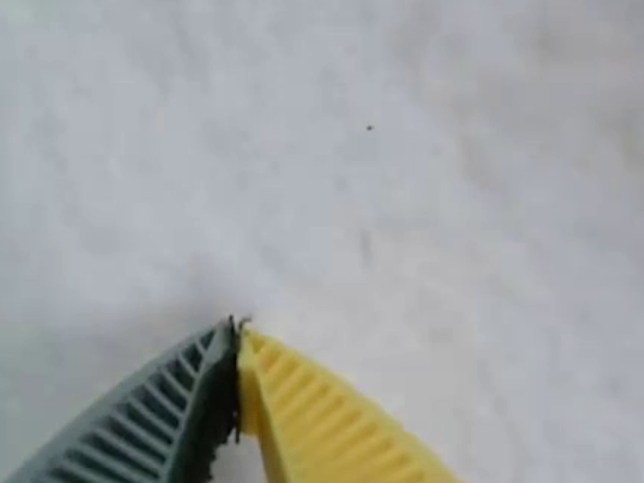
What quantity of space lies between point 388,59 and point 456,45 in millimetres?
13

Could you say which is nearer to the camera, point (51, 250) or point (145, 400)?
point (145, 400)

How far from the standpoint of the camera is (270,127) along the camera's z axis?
5.28 inches

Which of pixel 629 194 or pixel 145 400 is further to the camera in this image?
pixel 629 194

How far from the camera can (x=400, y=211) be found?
0.432ft

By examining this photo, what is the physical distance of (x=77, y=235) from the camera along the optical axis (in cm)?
13.4

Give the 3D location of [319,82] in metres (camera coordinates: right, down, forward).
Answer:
(0.000, -0.032, 0.134)

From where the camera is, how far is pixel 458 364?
129 millimetres

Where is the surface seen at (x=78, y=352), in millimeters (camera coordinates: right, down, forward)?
(-48, 22, 132)

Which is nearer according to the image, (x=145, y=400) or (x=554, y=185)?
(x=145, y=400)

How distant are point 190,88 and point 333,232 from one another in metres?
0.041

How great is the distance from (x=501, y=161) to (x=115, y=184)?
0.076 m

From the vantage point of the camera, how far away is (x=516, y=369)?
0.422ft

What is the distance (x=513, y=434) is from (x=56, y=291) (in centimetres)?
9.2

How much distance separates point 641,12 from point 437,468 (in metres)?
0.096

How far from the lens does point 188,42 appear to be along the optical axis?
0.136 meters

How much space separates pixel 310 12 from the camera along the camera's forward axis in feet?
0.445

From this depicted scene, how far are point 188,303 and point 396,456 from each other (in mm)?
55

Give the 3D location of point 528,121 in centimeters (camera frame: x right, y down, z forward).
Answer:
(4.0, -2.3, 13.2)

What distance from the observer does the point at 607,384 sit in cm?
12.8

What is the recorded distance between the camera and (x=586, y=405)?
5.02 inches
